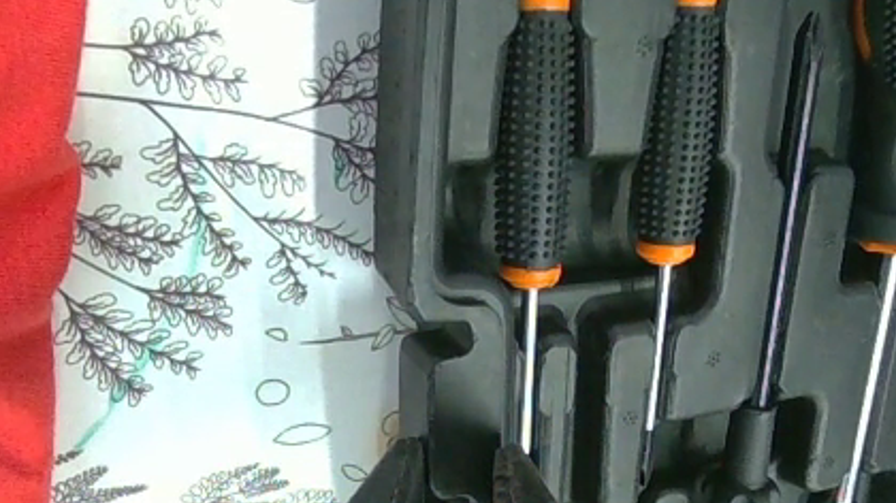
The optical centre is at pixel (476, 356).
Report the vector from the camera to the black ribbed handle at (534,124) as three numbers in centimetres, with axes x right, y down, z forward.
Answer:
(1.0, -3.7, 13.5)
